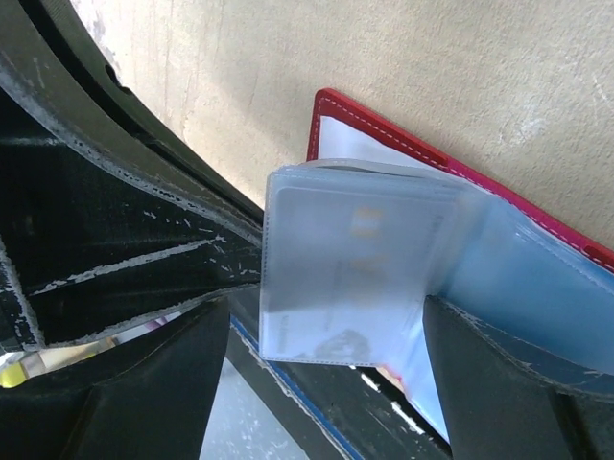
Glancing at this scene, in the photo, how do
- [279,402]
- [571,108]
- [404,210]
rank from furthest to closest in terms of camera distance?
1. [279,402]
2. [404,210]
3. [571,108]

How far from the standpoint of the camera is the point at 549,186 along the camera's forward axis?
0.105 meters

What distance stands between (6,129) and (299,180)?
0.218 ft

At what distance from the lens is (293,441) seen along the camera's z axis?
28.7cm

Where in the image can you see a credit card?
[347, 259]

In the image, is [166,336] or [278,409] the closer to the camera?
[166,336]

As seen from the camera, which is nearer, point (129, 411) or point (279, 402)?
point (129, 411)

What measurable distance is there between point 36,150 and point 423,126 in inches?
4.03

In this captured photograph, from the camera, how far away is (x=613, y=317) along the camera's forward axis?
9.8 centimetres

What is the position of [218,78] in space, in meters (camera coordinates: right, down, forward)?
(-0.044, -0.076, 0.211)

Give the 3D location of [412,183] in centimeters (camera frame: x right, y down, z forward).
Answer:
(3.0, -1.3, 11.5)

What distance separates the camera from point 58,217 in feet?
0.352

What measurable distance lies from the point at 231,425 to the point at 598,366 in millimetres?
341

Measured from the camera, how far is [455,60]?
11.4cm

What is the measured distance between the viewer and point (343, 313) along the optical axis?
14.6 centimetres

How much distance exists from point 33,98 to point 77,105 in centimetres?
1.2

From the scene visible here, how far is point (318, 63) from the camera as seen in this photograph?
154mm

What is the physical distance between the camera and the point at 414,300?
5.47 inches
